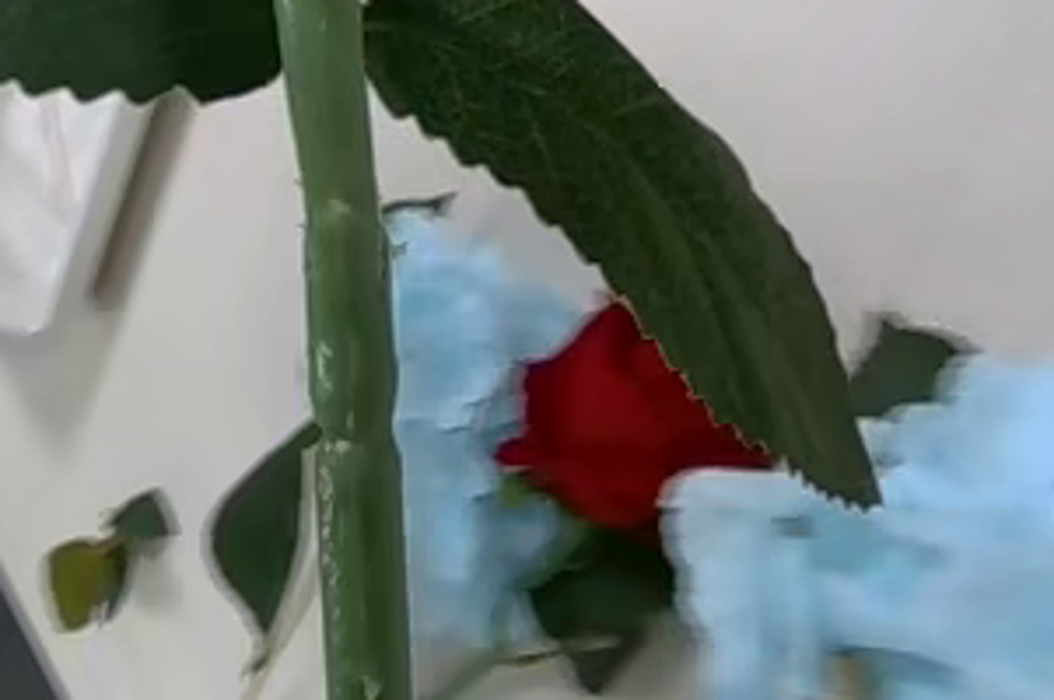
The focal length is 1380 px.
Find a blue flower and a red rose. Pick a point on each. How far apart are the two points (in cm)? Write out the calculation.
Blue flower: at (463, 330), depth ≈ 48.0 cm
Red rose: at (607, 425), depth ≈ 40.3 cm
Difference in the image plane ≈ 4.5 cm
Depth difference = 48.0 − 40.3 = 7.7 cm
Distance = √(difference in the image plane² + depth difference²) = √(4.5² + 7.7²) = 8.9 cm
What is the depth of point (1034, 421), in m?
0.301
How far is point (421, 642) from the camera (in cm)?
55.6
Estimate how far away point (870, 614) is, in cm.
28.3
